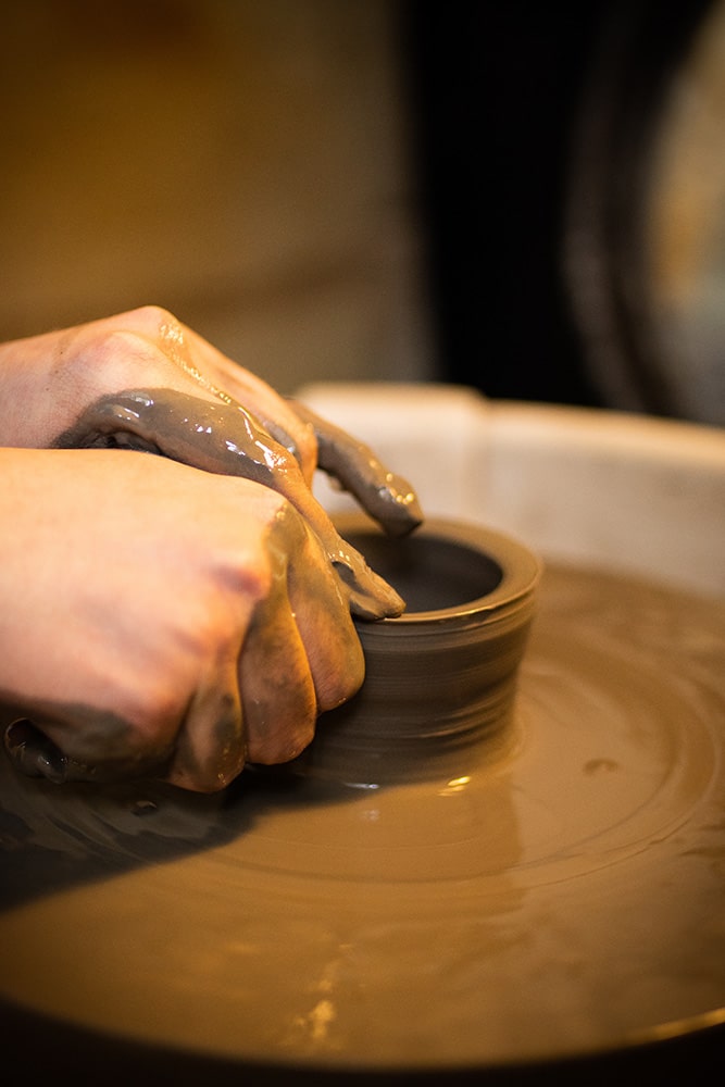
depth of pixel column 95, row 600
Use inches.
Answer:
21.5
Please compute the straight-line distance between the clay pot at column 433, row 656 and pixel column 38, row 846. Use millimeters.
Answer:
167
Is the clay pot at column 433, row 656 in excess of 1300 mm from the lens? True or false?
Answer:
false
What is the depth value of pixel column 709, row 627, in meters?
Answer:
0.820
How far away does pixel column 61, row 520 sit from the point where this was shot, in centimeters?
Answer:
55.7
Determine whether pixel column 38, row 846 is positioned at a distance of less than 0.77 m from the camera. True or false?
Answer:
true
